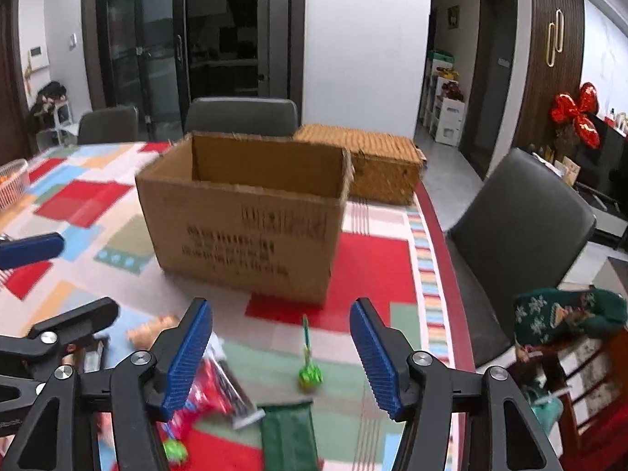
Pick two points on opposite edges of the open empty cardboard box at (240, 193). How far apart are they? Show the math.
Actual span ≈ 20.8 cm
Edges: (221, 285), (253, 134)
Span in pixels = √((253 − 221)² + (285 − 134)²) = 154 px
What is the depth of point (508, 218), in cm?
54.3
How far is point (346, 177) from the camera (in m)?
0.28
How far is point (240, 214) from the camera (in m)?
0.27
